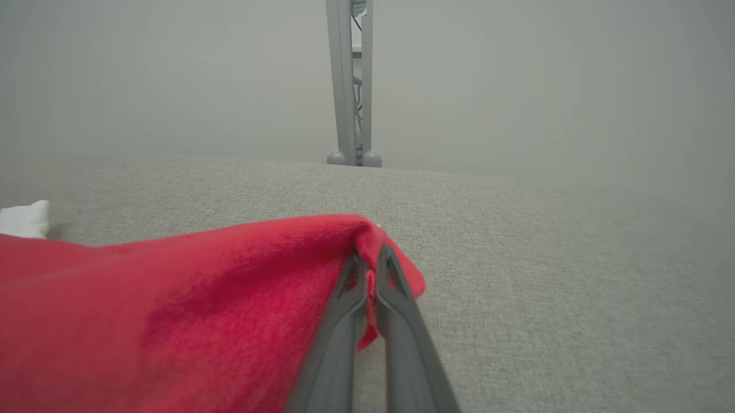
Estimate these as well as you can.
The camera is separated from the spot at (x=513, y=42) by 42.9cm.
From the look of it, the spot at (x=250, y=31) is 46.3cm from the camera.
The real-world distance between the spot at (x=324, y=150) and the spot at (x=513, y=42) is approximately 37.3cm.
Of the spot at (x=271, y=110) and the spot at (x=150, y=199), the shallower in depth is the spot at (x=150, y=199).
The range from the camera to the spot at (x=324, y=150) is 58.7cm.
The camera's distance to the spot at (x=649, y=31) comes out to 39.0cm.
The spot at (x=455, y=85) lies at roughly 48.2cm from the camera.
